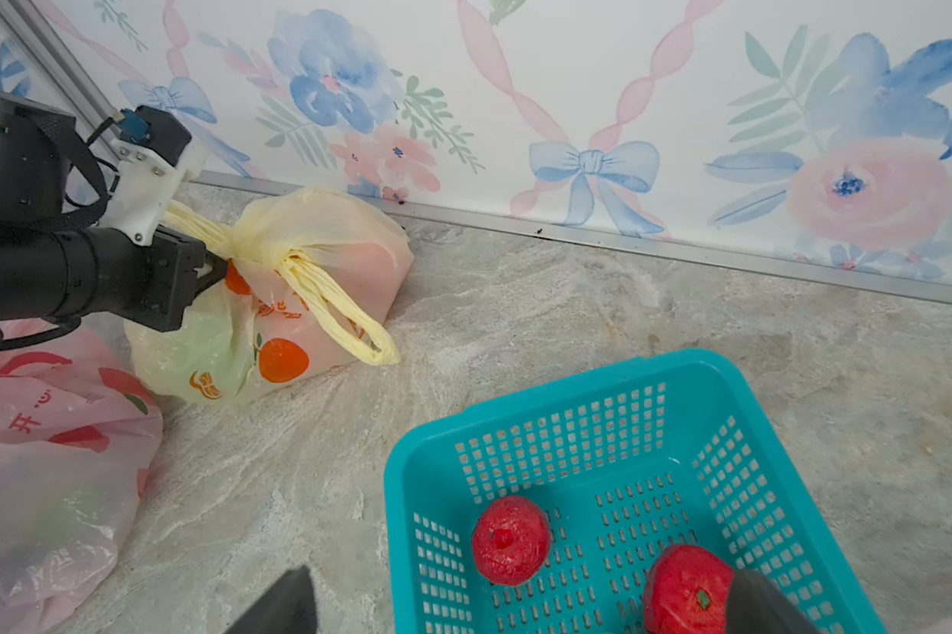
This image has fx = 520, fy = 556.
Suppose two copies of the knotted yellow plastic bag located at (305, 260) slid sideways at the same speed in opposite directions. Which way, left or right, is the one that exits the photo first going?
Options: right | left
left
If you swept your gaze across the photo from one side edge to the other, which edge, left or right, should you start from to reach the knotted yellow plastic bag located at (305, 260) as early as possible?
Options: left | right
left
